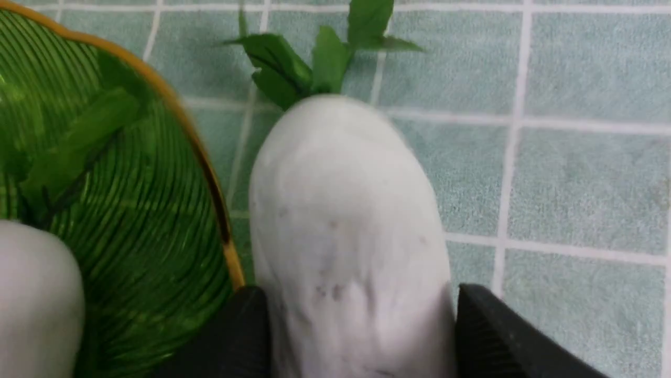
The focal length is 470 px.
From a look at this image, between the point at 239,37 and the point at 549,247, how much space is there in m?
0.141

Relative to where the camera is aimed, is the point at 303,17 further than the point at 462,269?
Yes

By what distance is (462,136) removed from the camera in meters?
0.154

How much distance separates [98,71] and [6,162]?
55 mm

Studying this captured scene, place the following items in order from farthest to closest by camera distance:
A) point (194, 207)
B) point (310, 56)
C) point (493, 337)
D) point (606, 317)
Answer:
point (310, 56)
point (194, 207)
point (606, 317)
point (493, 337)

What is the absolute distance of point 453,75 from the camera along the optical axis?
159 millimetres

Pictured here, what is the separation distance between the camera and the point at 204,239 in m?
0.156

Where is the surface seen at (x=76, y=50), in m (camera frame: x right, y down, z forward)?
(-0.083, -0.046, 0.148)

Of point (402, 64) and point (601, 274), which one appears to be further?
point (402, 64)

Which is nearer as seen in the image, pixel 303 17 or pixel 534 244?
pixel 534 244

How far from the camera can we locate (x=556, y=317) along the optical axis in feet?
0.453

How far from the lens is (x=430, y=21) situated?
0.539ft

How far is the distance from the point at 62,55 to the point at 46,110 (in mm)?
21

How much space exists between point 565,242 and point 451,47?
0.073 metres

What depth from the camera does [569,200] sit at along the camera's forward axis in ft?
0.471

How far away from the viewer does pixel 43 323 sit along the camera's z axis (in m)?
0.137

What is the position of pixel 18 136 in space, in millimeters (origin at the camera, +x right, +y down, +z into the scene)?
(-113, -21, 165)

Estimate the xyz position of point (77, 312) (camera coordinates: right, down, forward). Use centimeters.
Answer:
(-8.4, 3.6, 15.0)

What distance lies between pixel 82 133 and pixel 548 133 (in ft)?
0.504

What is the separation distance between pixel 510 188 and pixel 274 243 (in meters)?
0.079

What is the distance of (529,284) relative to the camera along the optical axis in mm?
141

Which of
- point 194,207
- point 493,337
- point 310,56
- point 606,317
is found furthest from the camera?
point 310,56

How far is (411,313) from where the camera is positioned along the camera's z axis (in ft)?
0.335
